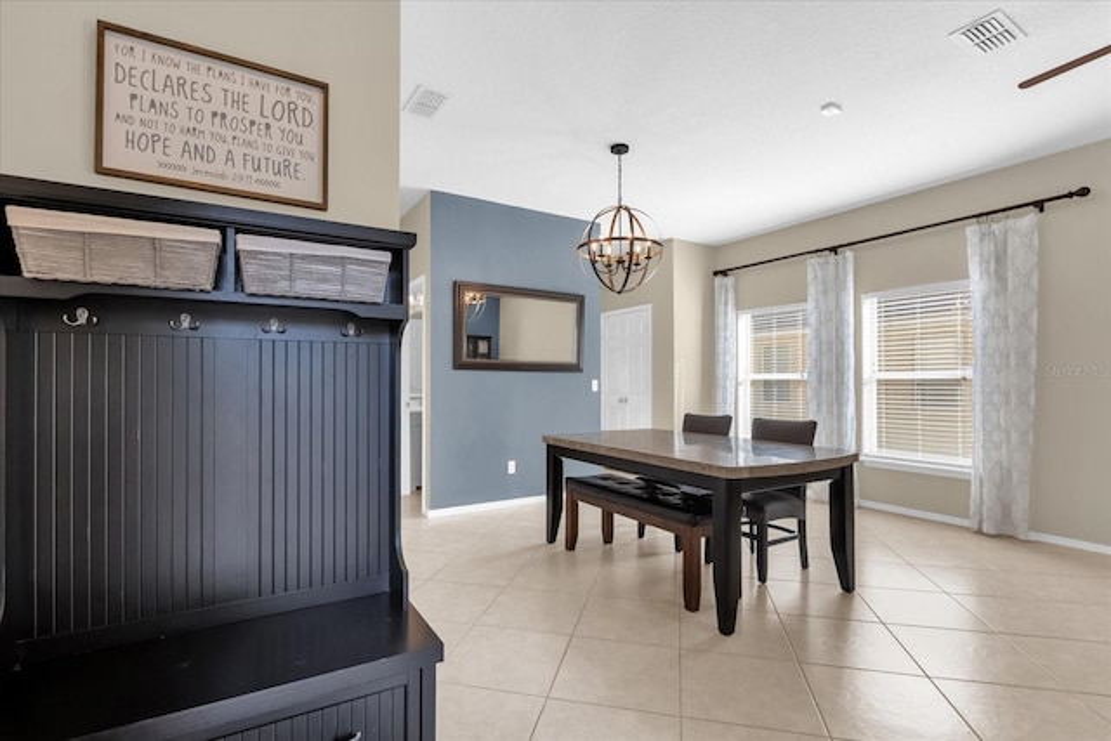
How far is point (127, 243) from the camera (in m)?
0.894
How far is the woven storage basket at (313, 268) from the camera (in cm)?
106.8
